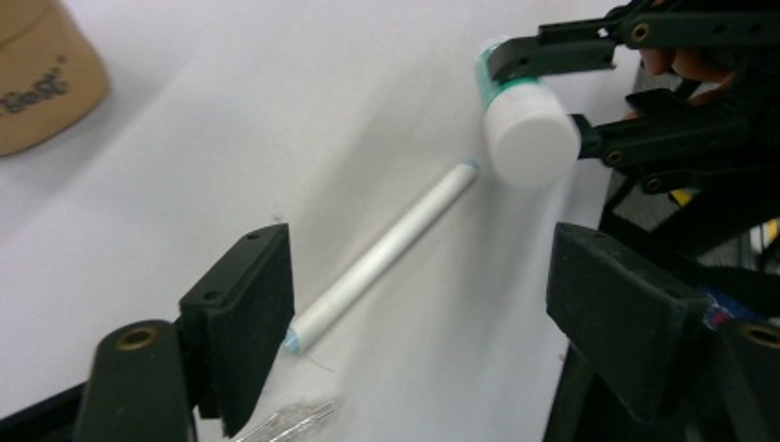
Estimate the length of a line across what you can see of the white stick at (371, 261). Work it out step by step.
True size ≈ 14.3 cm
Edges: (286, 347), (471, 162)
Apparent size = √((471 - 286)² + (347 - 162)²) = 262 px
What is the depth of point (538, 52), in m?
0.136
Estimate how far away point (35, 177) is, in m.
0.201
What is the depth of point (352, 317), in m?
0.202
